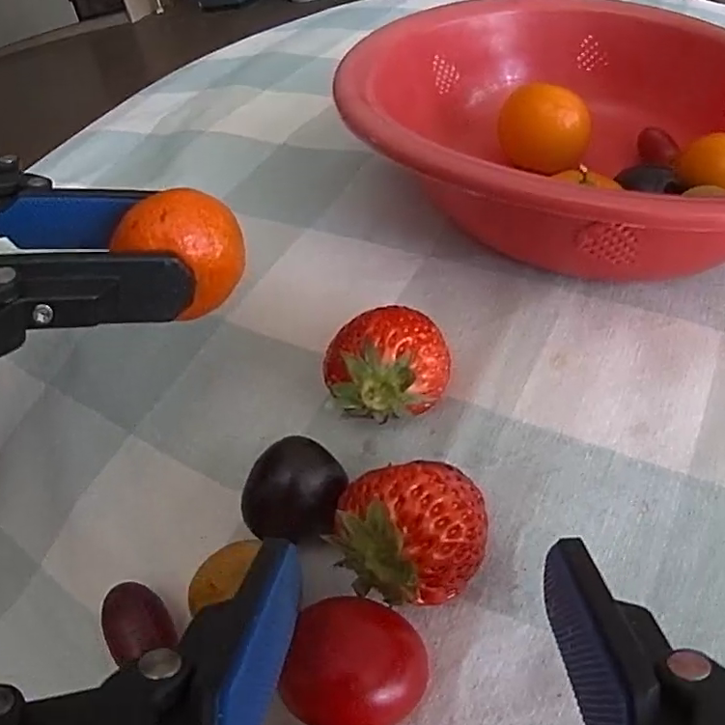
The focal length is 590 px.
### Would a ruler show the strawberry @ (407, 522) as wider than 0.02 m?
Yes.

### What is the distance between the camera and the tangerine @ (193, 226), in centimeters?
Around 14.1 cm.

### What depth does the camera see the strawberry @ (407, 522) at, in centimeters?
About 12.2 cm.

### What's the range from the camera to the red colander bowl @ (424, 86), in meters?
Maybe 0.226 m.

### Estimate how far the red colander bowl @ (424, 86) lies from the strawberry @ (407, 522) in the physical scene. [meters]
approx 0.191 m

